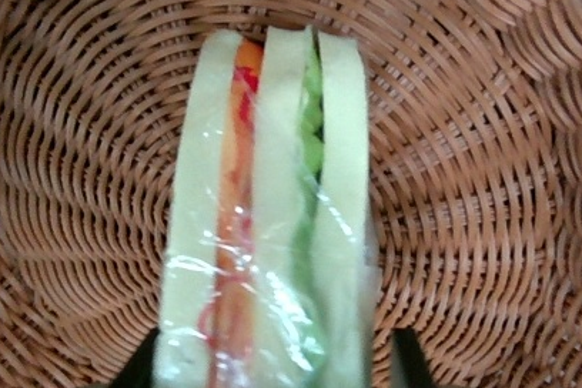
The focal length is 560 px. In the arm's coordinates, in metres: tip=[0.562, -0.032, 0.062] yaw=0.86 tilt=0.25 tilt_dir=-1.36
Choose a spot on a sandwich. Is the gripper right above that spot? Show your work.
Sandwich: at (274, 237)
Going straight down, the gripper lands at: (286, 350)
Gap right in the picture ≈ 0.001 m
Gap up in the picture ≈ 0.045 m
Picture right, in the arm's axes = (cos(yaw), sin(yaw)) = (cos(0.86), sin(0.86)) = (0.652, 0.758)
Picture up, in the arm's axes = (-sin(yaw), cos(yaw)) = (-0.758, 0.652)
Move = gap right × picture right + gap up × picture up = 0.001 × (0.652, 0.758) + 0.045 × (-0.758, 0.652) = (-0.033, 0.030) m
New position = tip + move = (0.562, -0.032) + (-0.033, 0.030) = (0.529, -0.002) m
Distance to move = √((-0.033)² + 0.030²) = 0.045 m
Lined up (within 0.02 m)? 0.045 ≥ 0.02, so no
